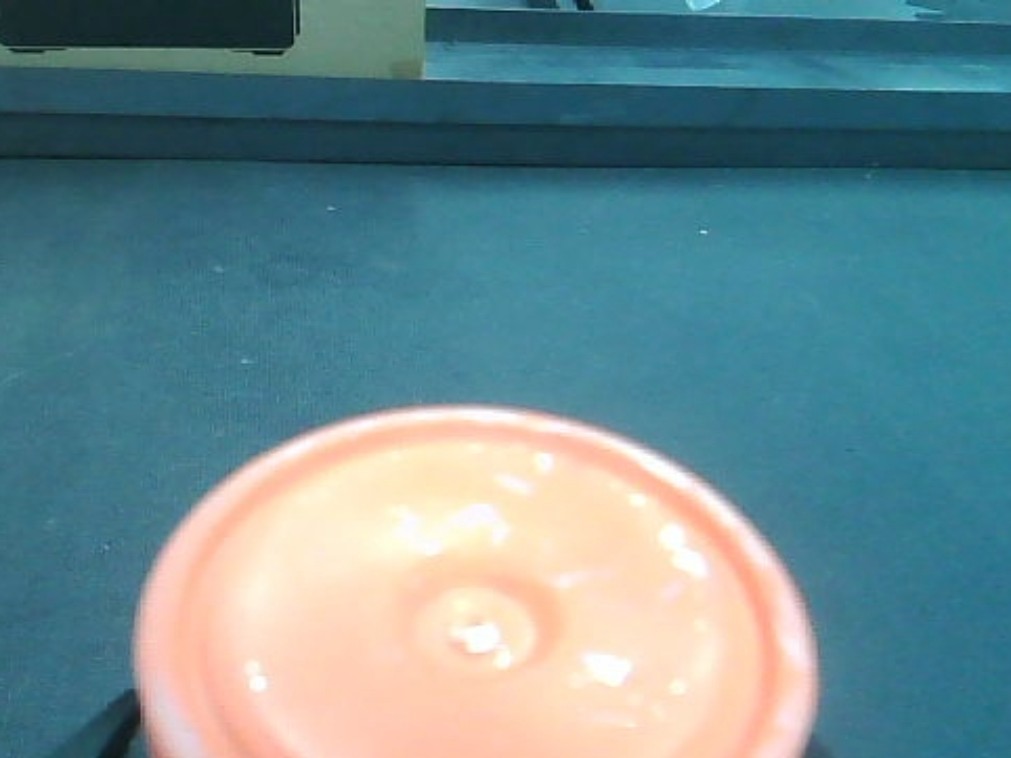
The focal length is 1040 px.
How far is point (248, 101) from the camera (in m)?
0.883
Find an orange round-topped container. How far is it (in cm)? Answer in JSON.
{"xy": [475, 666], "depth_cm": 8.1}
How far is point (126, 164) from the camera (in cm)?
87.6
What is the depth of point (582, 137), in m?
0.940
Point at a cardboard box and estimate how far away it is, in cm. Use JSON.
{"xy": [210, 36], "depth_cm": 84.4}
